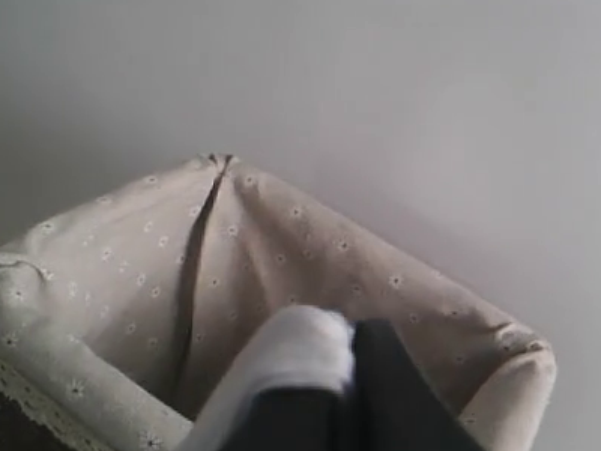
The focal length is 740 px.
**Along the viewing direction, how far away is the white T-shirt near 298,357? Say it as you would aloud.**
Four inches

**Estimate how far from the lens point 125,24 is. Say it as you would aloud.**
Twenty-eight inches

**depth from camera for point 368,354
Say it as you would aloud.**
Four inches

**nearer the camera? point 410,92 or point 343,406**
Point 343,406

